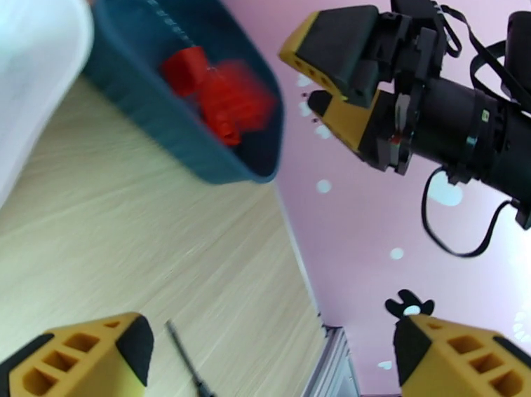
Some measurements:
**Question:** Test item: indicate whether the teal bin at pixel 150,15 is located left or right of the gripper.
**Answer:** To reach the teal bin at pixel 150,15, the hand has to go left.

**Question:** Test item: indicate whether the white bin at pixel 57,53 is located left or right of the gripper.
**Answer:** To reach the white bin at pixel 57,53, the hand has to go left.

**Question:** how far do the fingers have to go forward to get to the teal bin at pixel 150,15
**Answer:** Ignoring sideways offset, the teal bin at pixel 150,15 is ahead of the fingertips along the approach axis by 25.0 cm.

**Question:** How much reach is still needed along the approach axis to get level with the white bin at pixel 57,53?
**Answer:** The gripper's remaining advance to be level with the white bin at pixel 57,53 is 9.2 cm.

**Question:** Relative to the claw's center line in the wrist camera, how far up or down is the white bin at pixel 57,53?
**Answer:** On the wrist cam picture, the white bin at pixel 57,53 is away from where the fingers aim, vertically, by 10.1 cm up.

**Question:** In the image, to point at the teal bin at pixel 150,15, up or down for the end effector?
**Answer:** As shown by the wrist cam, the gripper reaches the teal bin at pixel 150,15 in aim by moving up.

